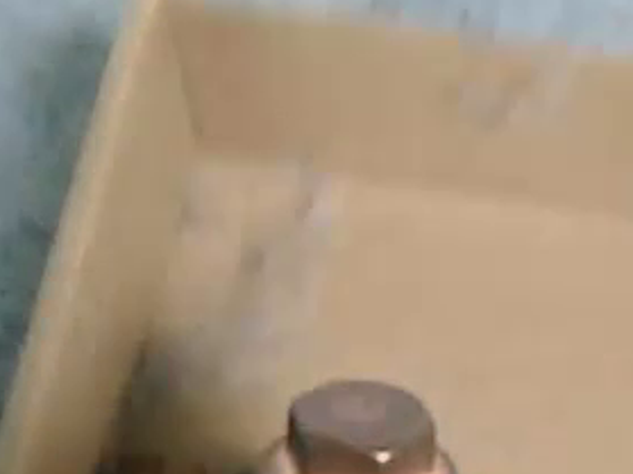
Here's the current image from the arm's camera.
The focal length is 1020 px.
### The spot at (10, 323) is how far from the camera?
Maybe 21.1 cm.

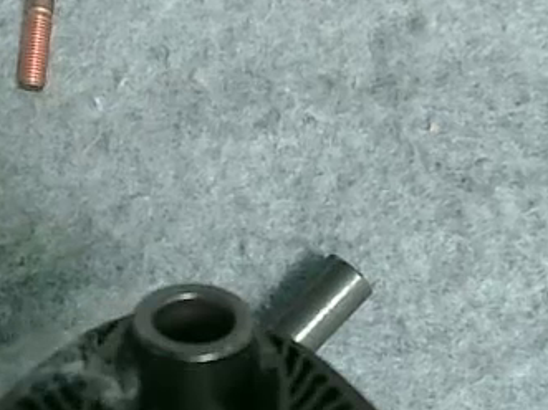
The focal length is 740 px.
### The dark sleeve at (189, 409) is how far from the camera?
Maybe 11.3 cm.

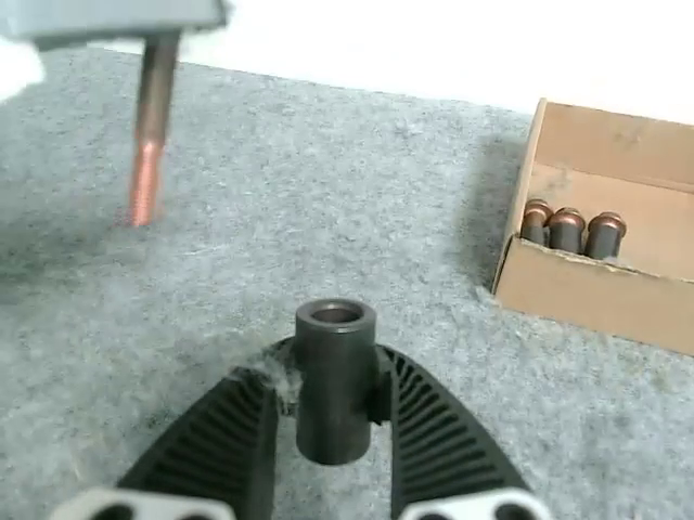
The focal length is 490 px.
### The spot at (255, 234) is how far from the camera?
Maybe 30.4 cm.

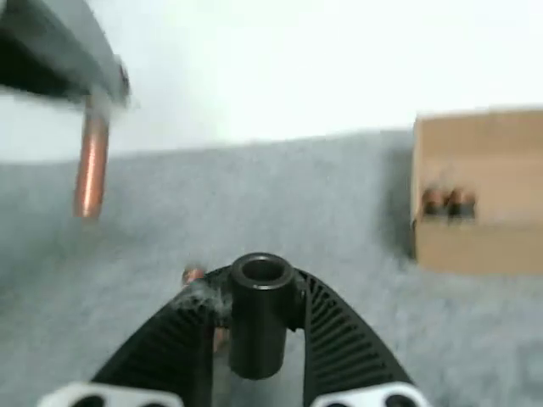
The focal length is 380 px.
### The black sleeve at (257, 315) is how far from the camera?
Maybe 11.0 cm.

